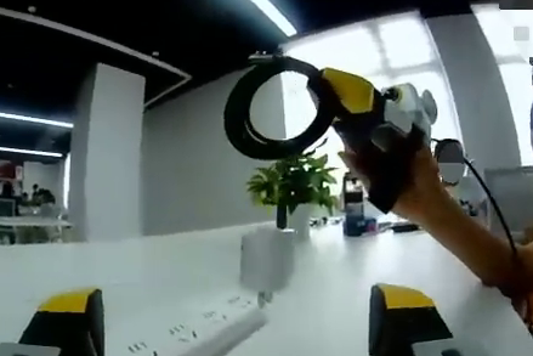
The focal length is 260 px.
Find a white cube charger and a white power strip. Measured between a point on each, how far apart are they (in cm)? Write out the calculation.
White cube charger: pixel (265, 256), depth ≈ 17.4 cm
White power strip: pixel (176, 338), depth ≈ 18.4 cm
Gap across the image ≈ 10.8 cm
Depth gap = 18.4 - 17.4 = 1.0 cm
Straight-line distance = √(gap across the image² + depth gap²) = √(10.8² + 1.0²) = 10.8 cm
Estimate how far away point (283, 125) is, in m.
2.63
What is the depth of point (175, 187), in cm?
353.9
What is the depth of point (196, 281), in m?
0.45
